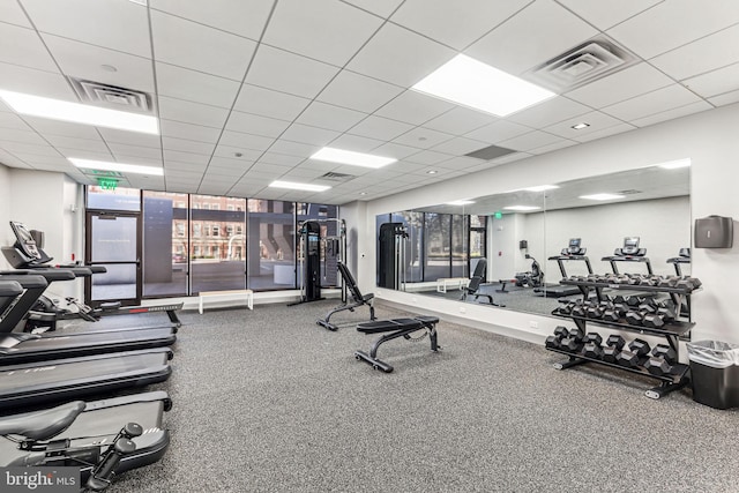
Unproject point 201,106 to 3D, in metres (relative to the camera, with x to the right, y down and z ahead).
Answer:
(-1.62, -1.35, 3.17)

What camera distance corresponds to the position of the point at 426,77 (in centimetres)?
267

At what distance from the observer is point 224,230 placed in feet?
32.9

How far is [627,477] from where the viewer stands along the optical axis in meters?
1.98

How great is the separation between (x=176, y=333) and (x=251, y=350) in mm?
1510

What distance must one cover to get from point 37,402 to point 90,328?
2.92 meters

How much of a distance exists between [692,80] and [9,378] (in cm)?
636

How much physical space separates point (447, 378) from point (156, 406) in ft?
8.80

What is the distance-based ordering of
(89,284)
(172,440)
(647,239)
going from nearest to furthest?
(172,440), (647,239), (89,284)

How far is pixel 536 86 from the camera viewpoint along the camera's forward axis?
280cm

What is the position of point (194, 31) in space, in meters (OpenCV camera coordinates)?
(-1.12, -1.37, 2.09)

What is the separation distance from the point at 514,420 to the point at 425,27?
2949mm

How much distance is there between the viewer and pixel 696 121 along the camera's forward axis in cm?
335

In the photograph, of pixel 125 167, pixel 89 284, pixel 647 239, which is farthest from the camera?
pixel 89 284

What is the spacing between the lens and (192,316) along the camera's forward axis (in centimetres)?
676

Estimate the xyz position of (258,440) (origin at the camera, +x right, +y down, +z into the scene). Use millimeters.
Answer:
(-806, 1404, 2375)

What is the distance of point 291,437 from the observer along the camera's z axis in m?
2.41

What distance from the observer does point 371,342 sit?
4.93 m

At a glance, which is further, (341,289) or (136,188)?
(341,289)

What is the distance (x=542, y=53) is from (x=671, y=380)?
3.15 m

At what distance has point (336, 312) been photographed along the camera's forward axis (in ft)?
21.7

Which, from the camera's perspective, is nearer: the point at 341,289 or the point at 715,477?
the point at 715,477

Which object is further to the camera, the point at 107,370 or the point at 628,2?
the point at 107,370
